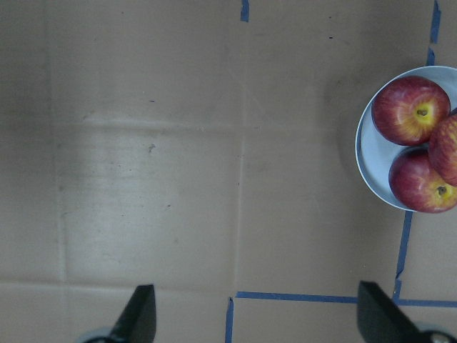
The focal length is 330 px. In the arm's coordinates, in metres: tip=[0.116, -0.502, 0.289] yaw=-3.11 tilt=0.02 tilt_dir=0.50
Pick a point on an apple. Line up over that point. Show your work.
Apple: pixel (408, 107)
Going straight down, the gripper lands at: (244, 188)
Offset right in the image ≈ 0.177 m
Offset up in the image ≈ 0.097 m
Image right, in the arm's axes = (cos(yaw), sin(yaw)) = (cos(-3.11), sin(-3.11)) = (-1.000, -0.032)
Image up, in the arm's axes = (-sin(yaw), cos(yaw)) = (0.032, -1.000)
Move = offset right × image right + offset up × image up = 0.177 × (-1.000, -0.032) + 0.097 × (0.032, -1.000) = (-0.174, -0.103) m
New position = tip + move = (0.116, -0.502) + (-0.174, -0.103) = (-0.058, -0.605) m
Distance to move = √((-0.174)² + (-0.103)²) = 0.202 m
Lined up already (within 0.02 m)? 0.202 ≥ 0.02, so no
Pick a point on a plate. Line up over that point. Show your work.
Plate: pixel (376, 153)
Going straight down, the gripper lands at: (244, 188)
Offset right in the image ≈ 0.171 m
Offset up in the image ≈ 0.044 m
Image right, in the arm's axes = (cos(yaw), sin(yaw)) = (cos(-3.11), sin(-3.11)) = (-1.000, -0.032)
Image up, in the arm's axes = (-sin(yaw), cos(yaw)) = (0.032, -1.000)
Move = offset right × image right + offset up × image up = 0.171 × (-1.000, -0.032) + 0.044 × (0.032, -1.000) = (-0.170, -0.049) m
New position = tip + move = (0.116, -0.502) + (-0.170, -0.049) = (-0.054, -0.551) m
Distance to move = √((-0.170)² + (-0.049)²) = 0.177 m
Lined up already (within 0.02 m)? 0.177 ≥ 0.02, so no
